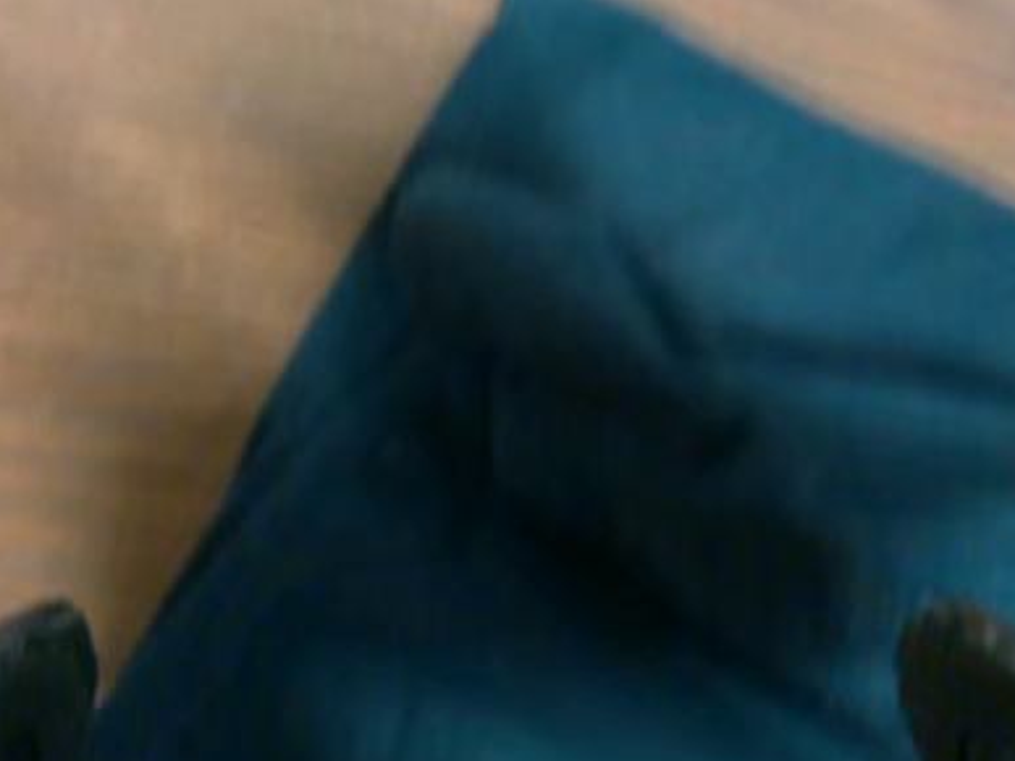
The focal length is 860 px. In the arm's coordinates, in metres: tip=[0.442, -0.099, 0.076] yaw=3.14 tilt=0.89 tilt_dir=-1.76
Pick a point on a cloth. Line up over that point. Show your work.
Cloth: at (722, 394)
Going straight down, the gripper lands at: (401, 673)
Gap right in the image ≈ 0.074 m
Gap up in the image ≈ 0.064 m
Image right, in the arm's axes = (cos(yaw), sin(yaw)) = (cos(3.14), sin(3.14)) = (-1.000, 0.002)
Image up, in the arm's axes = (-sin(yaw), cos(yaw)) = (-0.002, -1.000)
Move = gap right * image right + gap up * image up = 0.074 * (-1.000, 0.002) + 0.064 * (-0.002, -1.000) = (-0.074, -0.064) m
Target = tip + move = (0.442, -0.099) + (-0.074, -0.064) = (0.368, -0.163) m
Distance to move = sqrt((-0.074)^2 + (-0.064)^2) = 0.098 m
Lined up before the move (within 0.02 m)? 0.098 >= 0.02, so no
